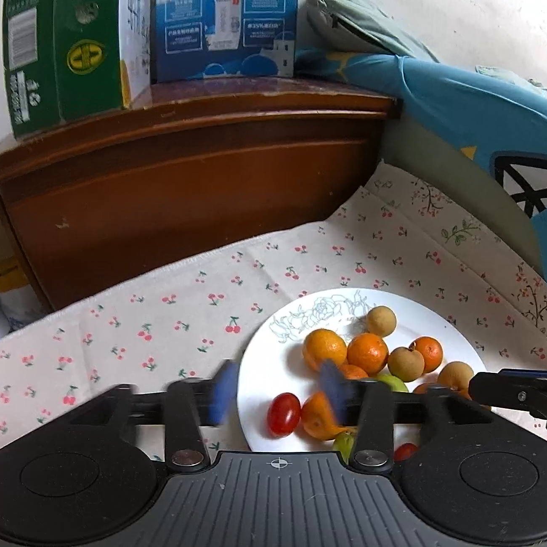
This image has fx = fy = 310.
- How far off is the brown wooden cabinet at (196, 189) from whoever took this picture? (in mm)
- ~313 millimetres
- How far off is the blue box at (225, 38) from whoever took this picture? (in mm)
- ~379 millimetres
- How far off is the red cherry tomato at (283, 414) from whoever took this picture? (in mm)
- ~186 millimetres
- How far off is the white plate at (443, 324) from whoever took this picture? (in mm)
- ~264 millimetres
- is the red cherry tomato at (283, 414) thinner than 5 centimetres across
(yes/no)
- yes
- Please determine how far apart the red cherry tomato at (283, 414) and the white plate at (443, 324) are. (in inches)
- ~6.9 inches
